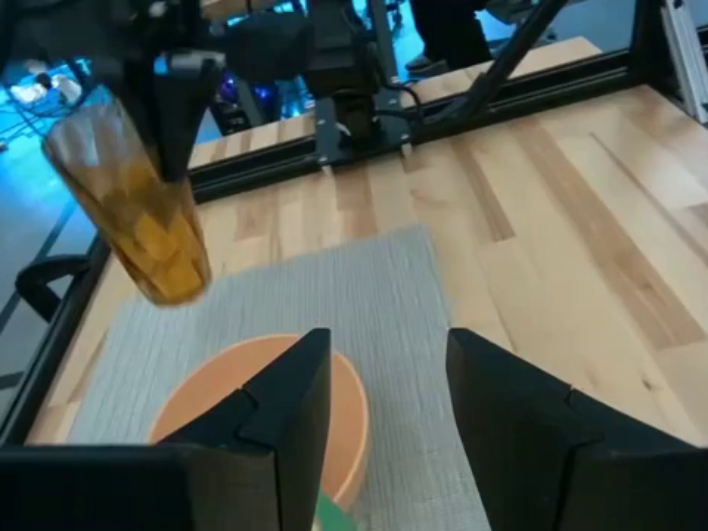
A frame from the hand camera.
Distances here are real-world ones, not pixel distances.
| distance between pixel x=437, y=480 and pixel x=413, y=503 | 0.02 m |
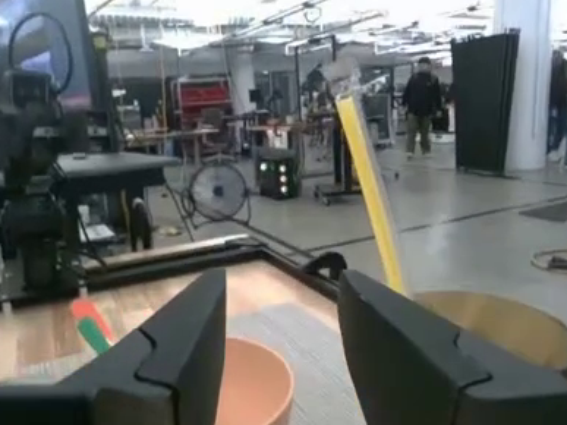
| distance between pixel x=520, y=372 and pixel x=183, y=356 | 0.04 m |
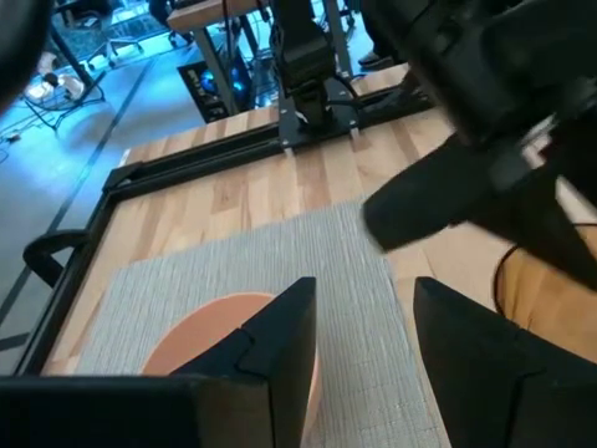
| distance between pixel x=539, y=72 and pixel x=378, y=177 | 0.40 m |
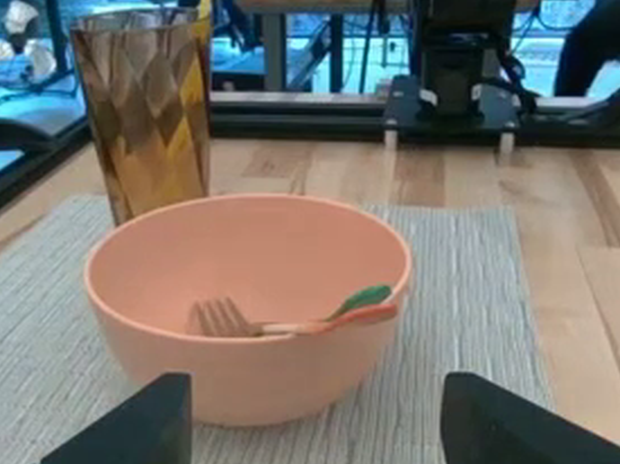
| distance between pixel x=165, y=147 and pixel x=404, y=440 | 0.24 m |
